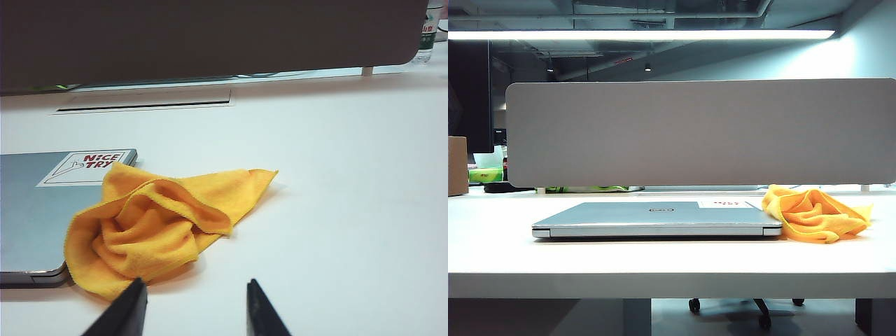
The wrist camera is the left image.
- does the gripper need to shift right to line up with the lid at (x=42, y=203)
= no
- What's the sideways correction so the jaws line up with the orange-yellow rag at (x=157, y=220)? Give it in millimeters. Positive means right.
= -62
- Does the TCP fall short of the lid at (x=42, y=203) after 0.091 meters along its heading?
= yes
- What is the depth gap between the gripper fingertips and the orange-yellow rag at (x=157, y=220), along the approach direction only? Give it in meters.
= 0.170
